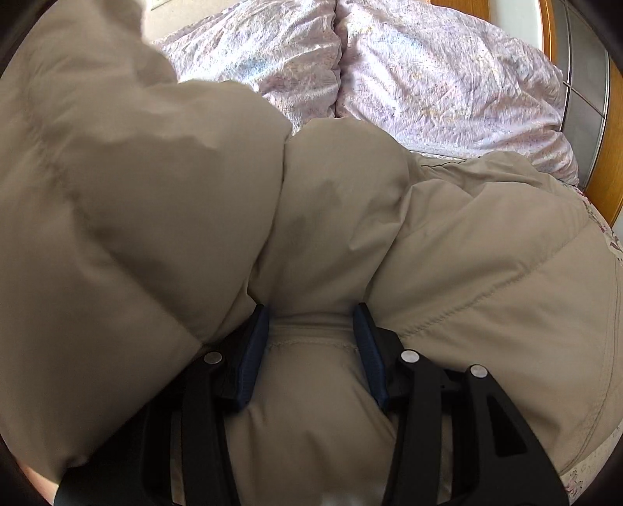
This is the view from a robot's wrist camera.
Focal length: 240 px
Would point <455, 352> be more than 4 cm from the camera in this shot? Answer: yes
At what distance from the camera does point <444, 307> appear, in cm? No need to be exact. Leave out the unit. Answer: 9
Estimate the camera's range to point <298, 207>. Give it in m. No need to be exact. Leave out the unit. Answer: 0.09
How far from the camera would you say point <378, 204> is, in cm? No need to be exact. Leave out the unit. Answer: 10
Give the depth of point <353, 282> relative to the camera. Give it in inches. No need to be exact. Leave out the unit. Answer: 4
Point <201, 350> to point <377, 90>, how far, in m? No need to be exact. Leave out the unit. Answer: 0.38
